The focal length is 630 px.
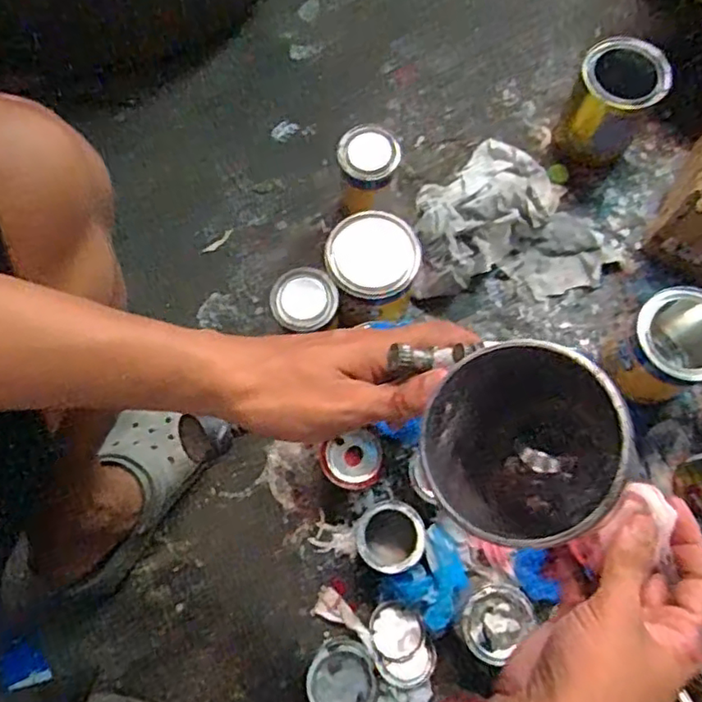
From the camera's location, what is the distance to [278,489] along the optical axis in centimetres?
76.0

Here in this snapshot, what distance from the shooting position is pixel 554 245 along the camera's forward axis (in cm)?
84.9

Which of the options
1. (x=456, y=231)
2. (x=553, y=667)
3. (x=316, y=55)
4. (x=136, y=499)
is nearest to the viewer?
(x=553, y=667)

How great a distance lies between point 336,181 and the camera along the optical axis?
881 millimetres

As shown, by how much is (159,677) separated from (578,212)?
30.70 inches

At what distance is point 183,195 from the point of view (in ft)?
2.84

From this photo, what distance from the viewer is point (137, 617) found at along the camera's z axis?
2.327 ft

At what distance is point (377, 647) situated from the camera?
68.8cm

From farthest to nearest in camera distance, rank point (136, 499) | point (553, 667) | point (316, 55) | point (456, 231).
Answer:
point (316, 55)
point (456, 231)
point (136, 499)
point (553, 667)

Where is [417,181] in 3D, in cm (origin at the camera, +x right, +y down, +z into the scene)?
(9.2, -23.5, 87.8)

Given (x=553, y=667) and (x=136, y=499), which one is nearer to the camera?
(x=553, y=667)

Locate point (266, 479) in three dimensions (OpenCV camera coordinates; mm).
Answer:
(-103, 157, 765)

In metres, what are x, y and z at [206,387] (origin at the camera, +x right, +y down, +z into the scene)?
(-0.076, 0.019, 0.329)

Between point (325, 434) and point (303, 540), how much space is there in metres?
0.45

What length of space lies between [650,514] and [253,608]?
0.50m

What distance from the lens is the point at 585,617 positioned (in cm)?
32.1

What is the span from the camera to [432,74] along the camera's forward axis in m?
0.94

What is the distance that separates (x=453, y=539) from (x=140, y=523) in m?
0.35

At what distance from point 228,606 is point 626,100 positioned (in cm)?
77.6

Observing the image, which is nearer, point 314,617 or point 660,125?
point 314,617

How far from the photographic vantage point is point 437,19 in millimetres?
975

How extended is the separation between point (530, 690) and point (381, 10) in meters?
0.95
